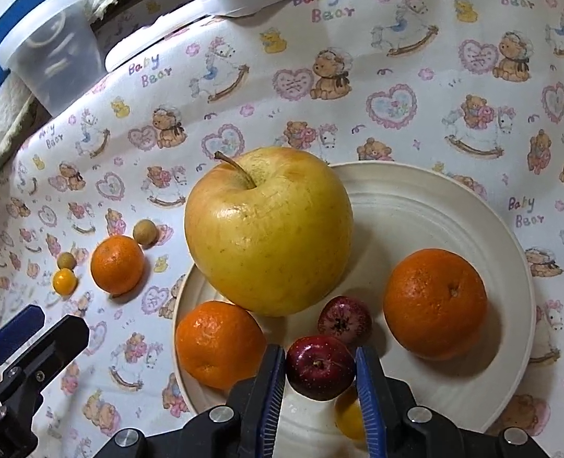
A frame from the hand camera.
The real-world distance between the surface at 243,313 and the surface at 282,448 is approximately 6.8 cm.
The range from the camera to the surface at 223,54 is 20.0 cm.
In the depth comparison of the surface at 282,448 and the surface at 88,155, the closer one is the surface at 282,448.
From the lens, the surface at 243,313 is about 15.1 cm away.
In this photo, of the surface at 76,336 and the surface at 386,178, the one closer to the camera is the surface at 76,336.
The depth of the surface at 316,438 is 12.6 cm.
